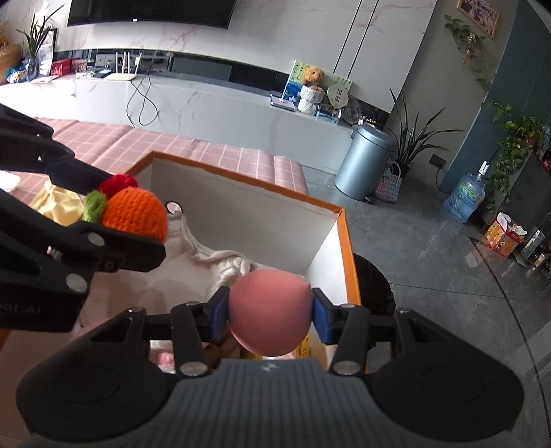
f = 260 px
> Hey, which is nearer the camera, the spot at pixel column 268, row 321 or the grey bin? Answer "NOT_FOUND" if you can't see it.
the spot at pixel column 268, row 321
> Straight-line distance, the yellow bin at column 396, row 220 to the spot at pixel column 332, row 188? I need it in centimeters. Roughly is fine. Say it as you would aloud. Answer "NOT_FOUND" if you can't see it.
NOT_FOUND
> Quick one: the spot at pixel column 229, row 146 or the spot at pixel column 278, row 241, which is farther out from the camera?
the spot at pixel column 229, row 146
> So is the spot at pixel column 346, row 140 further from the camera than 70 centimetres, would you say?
yes
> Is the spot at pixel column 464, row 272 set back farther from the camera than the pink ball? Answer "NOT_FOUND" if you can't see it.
yes
